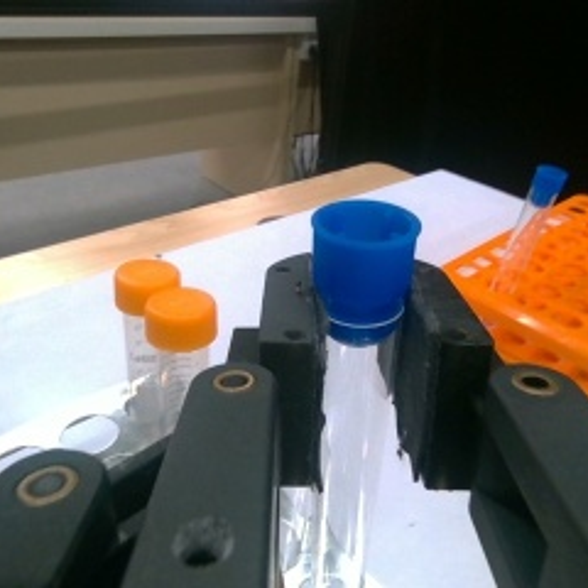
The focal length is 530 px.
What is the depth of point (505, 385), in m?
0.07
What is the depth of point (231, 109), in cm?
174.9
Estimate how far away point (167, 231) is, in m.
0.52
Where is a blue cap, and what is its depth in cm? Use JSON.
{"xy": [373, 297], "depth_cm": 9.4}
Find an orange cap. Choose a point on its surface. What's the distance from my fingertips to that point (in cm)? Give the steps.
Where the fingertips would meet: at (343, 303), depth ≈ 11.2 cm
Orange cap: at (182, 307), depth ≈ 15.3 cm
Ahead = object depth − fingertip depth = 15.3 − 11.2 = 4.1 cm
Right of the fingertips ≈ -4.2 cm
Down from the fingertips ≈ 0.2 cm
Total distance = √(ahead² + right² + down²) = √(4.1² + (-4.2)² + 0.2²) = 5.9 cm
